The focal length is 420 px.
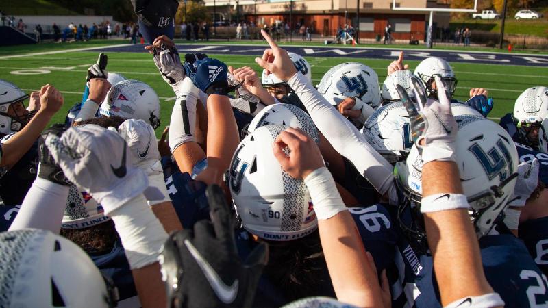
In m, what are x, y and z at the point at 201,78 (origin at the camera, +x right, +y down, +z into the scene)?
(-0.49, -0.51, 2.86)

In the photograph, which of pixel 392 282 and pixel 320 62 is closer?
pixel 392 282

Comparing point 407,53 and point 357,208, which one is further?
point 407,53

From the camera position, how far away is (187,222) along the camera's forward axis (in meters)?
2.38

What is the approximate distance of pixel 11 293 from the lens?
46.8 inches

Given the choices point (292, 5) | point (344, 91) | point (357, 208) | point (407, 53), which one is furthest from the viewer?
point (292, 5)

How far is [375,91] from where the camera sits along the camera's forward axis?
4715 millimetres

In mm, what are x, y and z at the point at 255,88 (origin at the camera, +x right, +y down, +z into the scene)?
(-159, -551, 3576)

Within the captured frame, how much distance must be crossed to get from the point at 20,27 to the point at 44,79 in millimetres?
23358

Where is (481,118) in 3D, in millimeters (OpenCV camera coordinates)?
(1103, -191, 2254)

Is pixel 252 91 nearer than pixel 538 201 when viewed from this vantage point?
No

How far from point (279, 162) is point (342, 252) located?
20.5 inches

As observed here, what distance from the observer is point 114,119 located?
8.74ft

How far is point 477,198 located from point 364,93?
9.16ft

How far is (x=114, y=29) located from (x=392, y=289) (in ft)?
161

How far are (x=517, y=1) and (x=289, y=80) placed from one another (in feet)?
202

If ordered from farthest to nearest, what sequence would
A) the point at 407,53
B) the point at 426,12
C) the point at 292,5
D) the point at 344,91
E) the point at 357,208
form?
the point at 292,5 > the point at 426,12 > the point at 407,53 > the point at 344,91 > the point at 357,208

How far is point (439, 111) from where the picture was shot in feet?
6.01

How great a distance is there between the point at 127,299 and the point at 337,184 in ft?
4.82

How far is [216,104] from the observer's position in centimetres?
274

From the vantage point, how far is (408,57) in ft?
63.1

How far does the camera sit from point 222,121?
2.70 m

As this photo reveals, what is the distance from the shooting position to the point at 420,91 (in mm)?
1935
